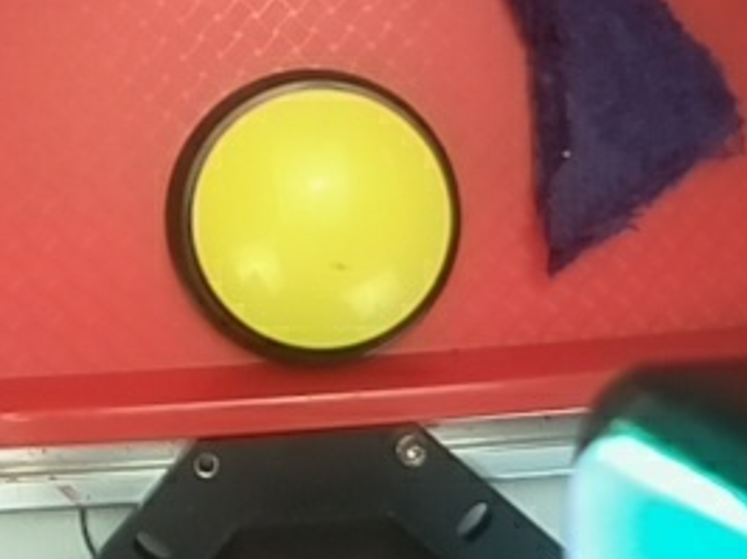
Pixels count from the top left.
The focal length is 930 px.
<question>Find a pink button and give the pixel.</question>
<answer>I can't tell, because I don't see any pink button.</answer>
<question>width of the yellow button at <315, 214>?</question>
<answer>8.0 cm.</answer>
